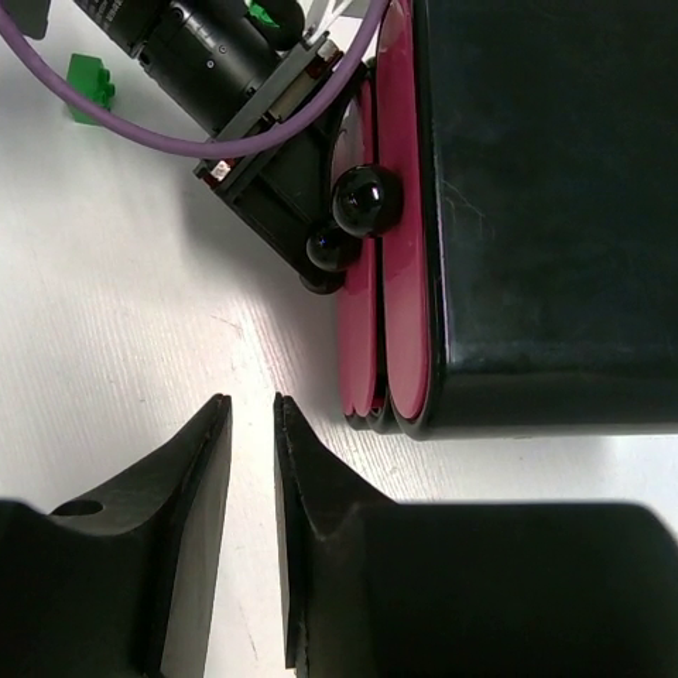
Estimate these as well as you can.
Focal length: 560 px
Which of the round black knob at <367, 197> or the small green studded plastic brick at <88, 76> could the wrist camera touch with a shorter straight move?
the round black knob

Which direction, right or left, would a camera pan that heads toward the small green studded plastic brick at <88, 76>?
left

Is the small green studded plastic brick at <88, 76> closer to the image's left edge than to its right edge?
yes

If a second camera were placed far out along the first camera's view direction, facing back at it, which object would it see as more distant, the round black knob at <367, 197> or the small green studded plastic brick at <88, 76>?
the round black knob

